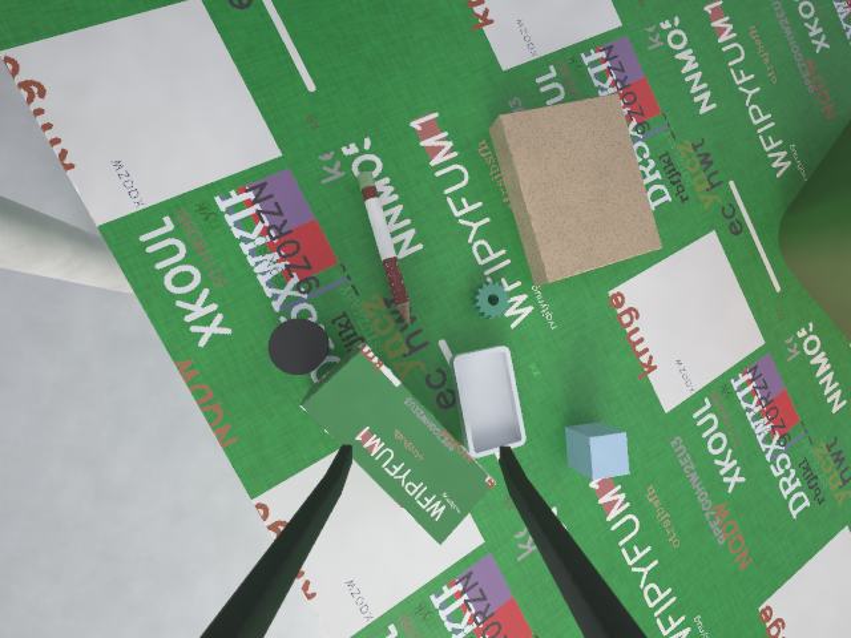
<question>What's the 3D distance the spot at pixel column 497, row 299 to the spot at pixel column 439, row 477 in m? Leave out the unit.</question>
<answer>0.143</answer>
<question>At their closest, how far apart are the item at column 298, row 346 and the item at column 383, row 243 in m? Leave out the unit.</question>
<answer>0.055</answer>
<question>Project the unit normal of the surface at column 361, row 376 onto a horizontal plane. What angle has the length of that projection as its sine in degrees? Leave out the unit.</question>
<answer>0</answer>
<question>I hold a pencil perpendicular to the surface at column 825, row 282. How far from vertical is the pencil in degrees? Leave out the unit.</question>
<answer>90</answer>
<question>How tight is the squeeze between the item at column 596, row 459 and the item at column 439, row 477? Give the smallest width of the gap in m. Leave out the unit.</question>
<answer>0.094</answer>
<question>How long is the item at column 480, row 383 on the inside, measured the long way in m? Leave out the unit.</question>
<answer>0.073</answer>
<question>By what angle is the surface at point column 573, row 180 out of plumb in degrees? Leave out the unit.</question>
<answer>90</answer>
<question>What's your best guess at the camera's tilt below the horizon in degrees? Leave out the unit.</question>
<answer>77</answer>
